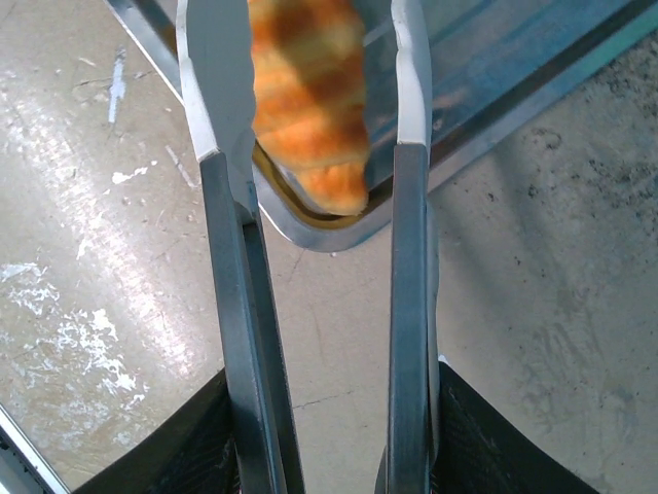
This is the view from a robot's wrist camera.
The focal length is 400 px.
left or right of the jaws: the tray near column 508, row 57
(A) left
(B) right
(B) right

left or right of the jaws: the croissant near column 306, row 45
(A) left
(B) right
(A) left

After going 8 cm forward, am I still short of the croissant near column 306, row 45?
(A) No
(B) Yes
(B) Yes

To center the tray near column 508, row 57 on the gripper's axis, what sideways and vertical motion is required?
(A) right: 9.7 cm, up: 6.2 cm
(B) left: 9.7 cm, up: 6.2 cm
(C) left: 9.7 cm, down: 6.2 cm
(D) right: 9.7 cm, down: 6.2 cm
(A) right: 9.7 cm, up: 6.2 cm

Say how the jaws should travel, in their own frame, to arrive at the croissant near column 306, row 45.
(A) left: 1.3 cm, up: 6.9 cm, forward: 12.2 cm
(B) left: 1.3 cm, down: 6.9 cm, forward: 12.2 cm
(A) left: 1.3 cm, up: 6.9 cm, forward: 12.2 cm

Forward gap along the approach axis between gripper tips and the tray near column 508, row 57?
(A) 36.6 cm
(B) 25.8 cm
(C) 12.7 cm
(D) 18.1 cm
(D) 18.1 cm

